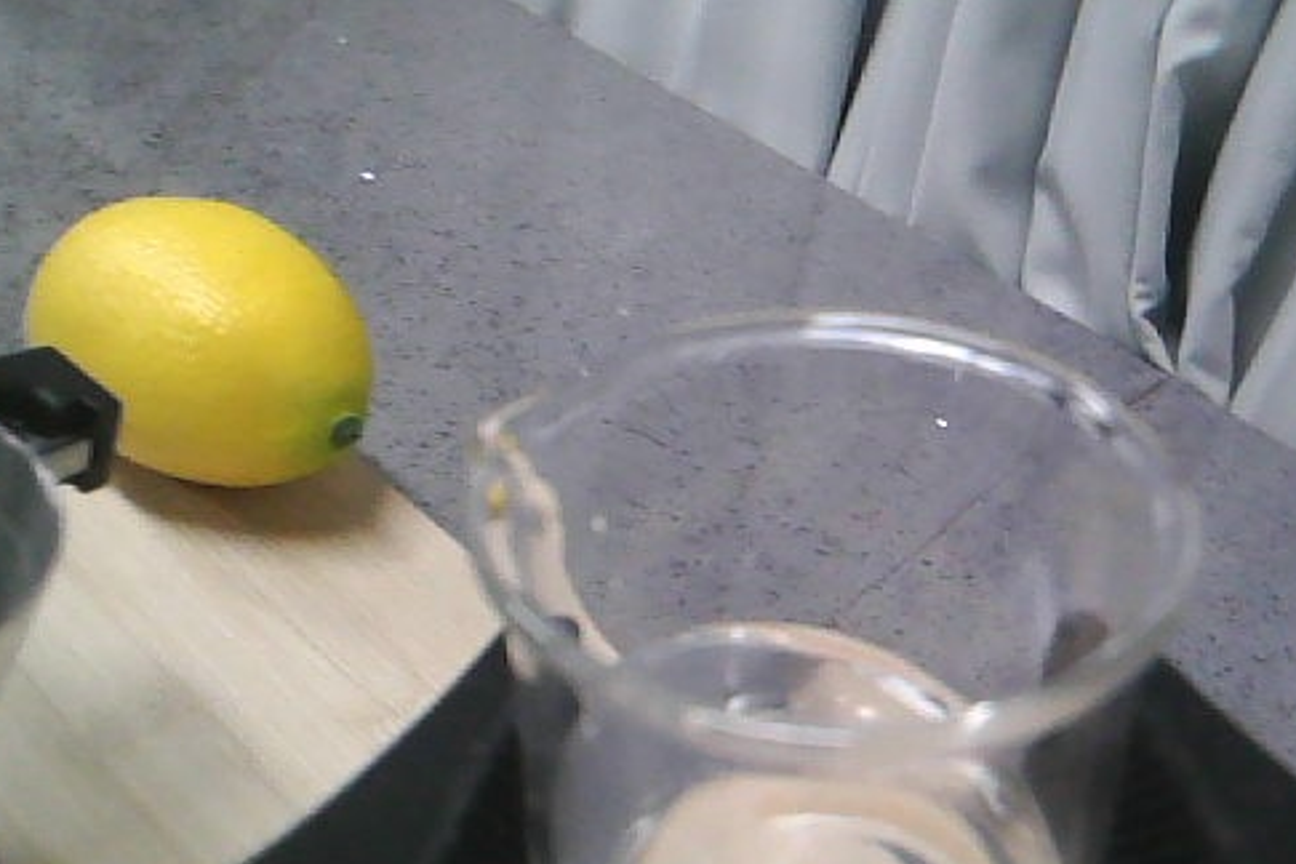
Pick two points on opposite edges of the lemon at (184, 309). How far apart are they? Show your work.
Real size ≈ 7.9 cm
Endpoints: (102, 209), (313, 467)
Apparent size = √((313 - 102)² + (467 - 209)²) = 333 px
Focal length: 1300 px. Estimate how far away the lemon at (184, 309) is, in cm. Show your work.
Depth = focal length × real size / apparent size = 1300 × 7.9 / 333 = 30.8 cm
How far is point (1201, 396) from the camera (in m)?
0.573
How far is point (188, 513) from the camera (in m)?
0.318
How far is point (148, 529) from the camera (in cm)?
31.0
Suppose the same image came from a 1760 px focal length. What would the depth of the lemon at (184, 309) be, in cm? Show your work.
Depth = focal length × real size / apparent size = 1760 × 7.9 / 333 = 41.8 cm
